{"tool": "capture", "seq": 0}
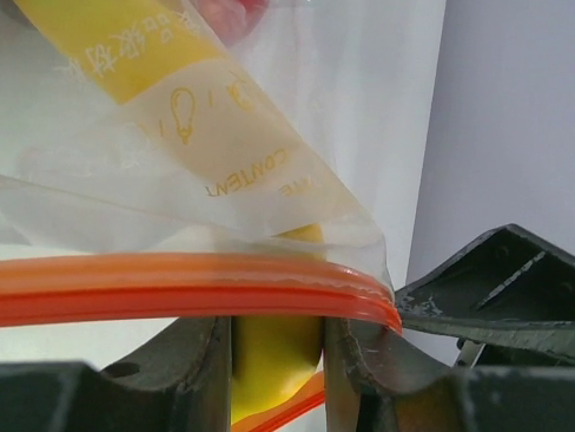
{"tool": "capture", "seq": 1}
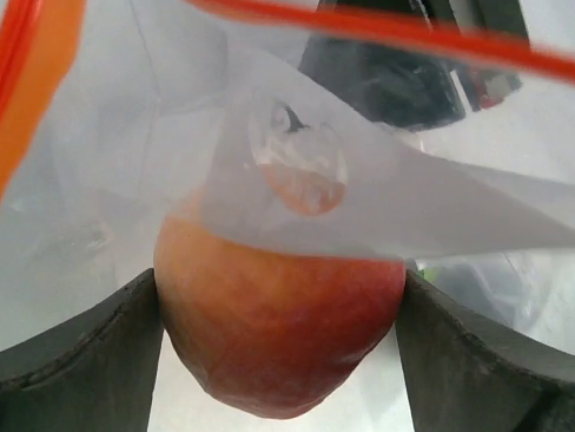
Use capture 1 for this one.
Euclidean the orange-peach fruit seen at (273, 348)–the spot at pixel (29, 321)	0.12 m.
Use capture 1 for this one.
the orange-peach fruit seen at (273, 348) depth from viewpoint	0.10 m.
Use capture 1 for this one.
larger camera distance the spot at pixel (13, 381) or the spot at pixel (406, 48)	The spot at pixel (406, 48).
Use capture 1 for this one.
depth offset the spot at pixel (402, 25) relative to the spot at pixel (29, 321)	-0.03 m.
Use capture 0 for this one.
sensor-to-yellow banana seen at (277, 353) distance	0.12 m.
